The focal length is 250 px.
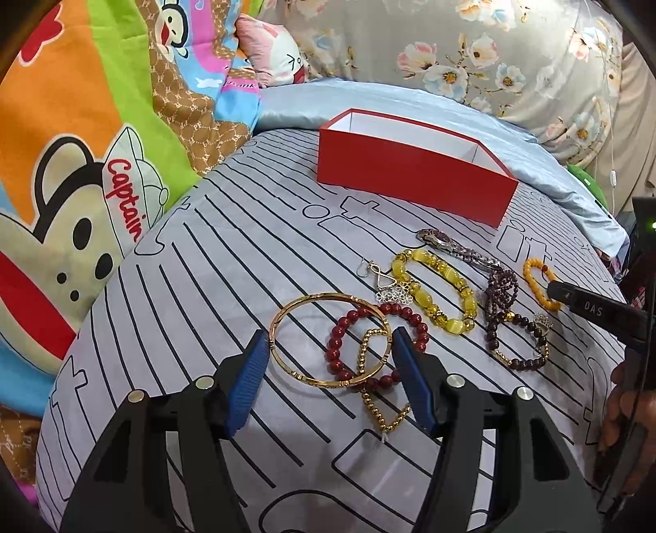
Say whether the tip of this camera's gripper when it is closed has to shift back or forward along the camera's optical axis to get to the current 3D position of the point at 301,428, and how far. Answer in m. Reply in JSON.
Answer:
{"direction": "back", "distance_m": 0.023}

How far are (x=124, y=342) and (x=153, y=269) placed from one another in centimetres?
6.7

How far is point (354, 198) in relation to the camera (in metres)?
0.262

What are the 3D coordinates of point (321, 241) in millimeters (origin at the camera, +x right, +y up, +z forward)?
(-6, 20, 206)

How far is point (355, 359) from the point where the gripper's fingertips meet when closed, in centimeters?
2.6

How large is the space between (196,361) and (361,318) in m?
0.106

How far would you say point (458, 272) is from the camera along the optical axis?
7.69 inches

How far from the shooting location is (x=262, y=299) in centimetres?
16.2

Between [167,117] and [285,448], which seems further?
[167,117]

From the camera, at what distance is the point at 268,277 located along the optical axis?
175 mm

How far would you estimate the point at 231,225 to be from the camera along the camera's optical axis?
211 millimetres

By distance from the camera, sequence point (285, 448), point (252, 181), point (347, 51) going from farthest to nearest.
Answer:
1. point (347, 51)
2. point (252, 181)
3. point (285, 448)

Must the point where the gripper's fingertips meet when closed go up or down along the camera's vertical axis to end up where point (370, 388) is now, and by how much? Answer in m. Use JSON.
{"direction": "down", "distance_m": 0.032}

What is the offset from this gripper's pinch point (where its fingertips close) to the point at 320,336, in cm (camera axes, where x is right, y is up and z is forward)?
(-0.4, -0.7, 1.8)

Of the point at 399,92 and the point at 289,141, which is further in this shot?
the point at 399,92

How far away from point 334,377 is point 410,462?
65mm

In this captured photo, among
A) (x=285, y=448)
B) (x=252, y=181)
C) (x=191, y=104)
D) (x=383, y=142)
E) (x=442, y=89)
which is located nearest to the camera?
(x=285, y=448)

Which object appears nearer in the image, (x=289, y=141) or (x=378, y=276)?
(x=378, y=276)

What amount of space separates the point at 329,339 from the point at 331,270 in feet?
0.185

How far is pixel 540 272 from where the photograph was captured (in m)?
0.206

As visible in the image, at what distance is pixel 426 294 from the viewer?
16.8cm

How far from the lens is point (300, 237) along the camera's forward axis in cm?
20.8

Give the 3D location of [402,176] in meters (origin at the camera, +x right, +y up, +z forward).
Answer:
(0.080, 0.095, 0.249)

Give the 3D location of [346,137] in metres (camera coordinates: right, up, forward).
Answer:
(0.019, 0.133, 0.235)

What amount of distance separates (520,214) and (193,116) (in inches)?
21.44

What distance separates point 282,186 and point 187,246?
126 millimetres

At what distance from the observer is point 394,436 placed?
106 mm
